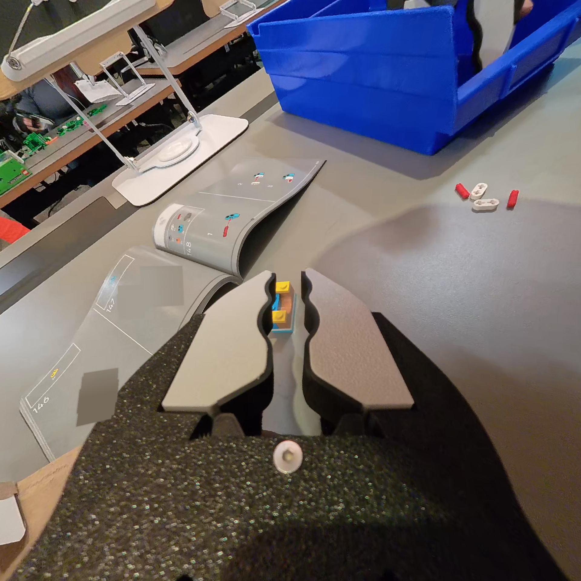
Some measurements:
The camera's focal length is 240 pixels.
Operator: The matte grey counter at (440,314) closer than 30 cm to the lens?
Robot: Yep.
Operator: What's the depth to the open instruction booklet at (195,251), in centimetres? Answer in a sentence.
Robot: From the viewpoint of this photo, the open instruction booklet at (195,251) is 23.1 cm away.
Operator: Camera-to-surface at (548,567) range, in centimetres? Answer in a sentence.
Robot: The surface at (548,567) appears at a camera distance of 4.0 cm.
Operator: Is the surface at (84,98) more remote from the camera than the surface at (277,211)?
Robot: Yep.
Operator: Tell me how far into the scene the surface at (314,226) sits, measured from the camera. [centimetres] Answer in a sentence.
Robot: The surface at (314,226) lies at roughly 22.9 cm from the camera.
